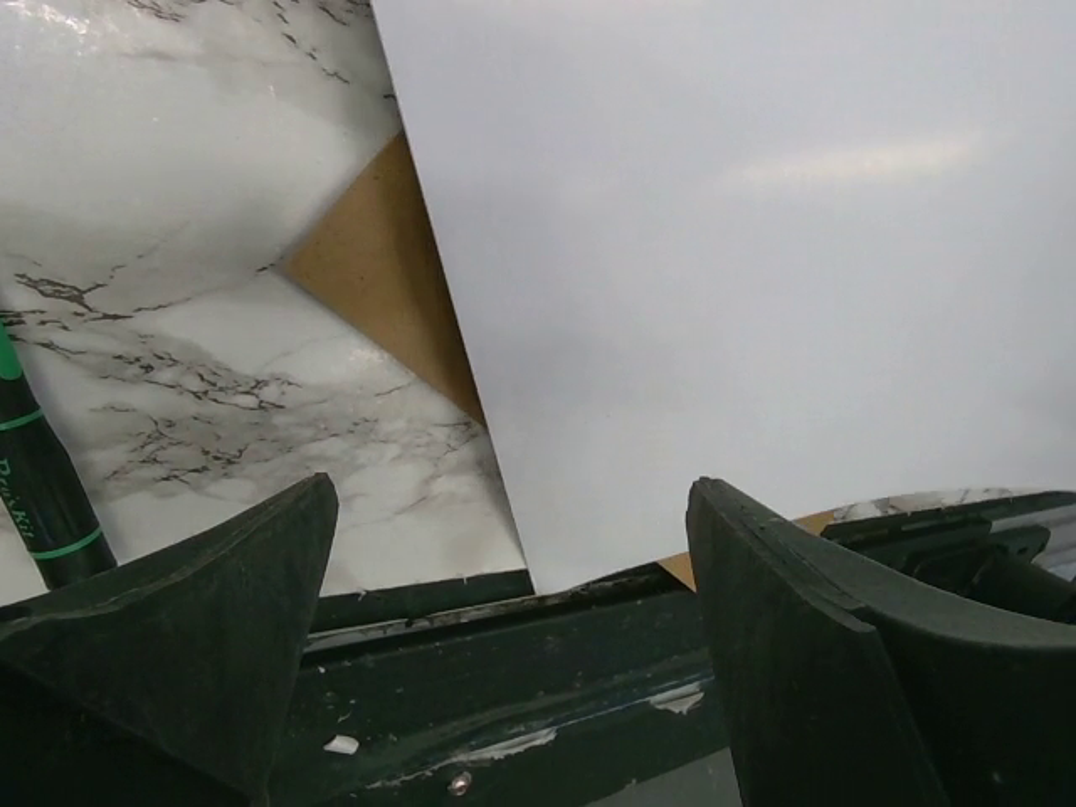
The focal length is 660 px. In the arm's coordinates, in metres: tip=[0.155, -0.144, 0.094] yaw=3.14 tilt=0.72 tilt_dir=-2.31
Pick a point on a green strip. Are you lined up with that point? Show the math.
Green strip: at (54, 553)
Where the gripper would land if it went straight down: (394, 391)
Error right in the image ≈ -0.097 m
Error up in the image ≈ -0.022 m
Image right, in the arm's axes = (cos(yaw), sin(yaw)) = (cos(3.14), sin(3.14)) = (-1.000, 0.002)
Image up, in the arm's axes = (-sin(yaw), cos(yaw)) = (-0.002, -1.000)
Move = error right × image right + error up × image up = -0.097 × (-1.000, 0.002) + (-0.022) × (-0.002, -1.000) = (0.097, 0.022) m
New position = tip + move = (0.155, -0.144) + (0.097, 0.022) = (0.252, -0.122) m
Length of the move = √(0.097² + 0.022²) = 0.099 m
Lined up (within 0.02 m)? 0.099 ≥ 0.02, so no
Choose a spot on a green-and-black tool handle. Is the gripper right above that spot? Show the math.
Green-and-black tool handle: at (42, 495)
Where the gripper would land if it went straight down: (394, 391)
Error right in the image ≈ -0.096 m
Error up in the image ≈ -0.007 m
Image right, in the arm's axes = (cos(yaw), sin(yaw)) = (cos(3.14), sin(3.14)) = (-1.000, 0.002)
Image up, in the arm's axes = (-sin(yaw), cos(yaw)) = (-0.002, -1.000)
Move = error right × image right + error up × image up = -0.096 × (-1.000, 0.002) + (-0.007) × (-0.002, -1.000) = (0.096, 0.007) m
New position = tip + move = (0.155, -0.144) + (0.096, 0.007) = (0.251, -0.137) m
Length of the move = √(0.096² + 0.007²) = 0.096 m
Lined up (within 0.02 m)? 0.096 ≥ 0.02, so no
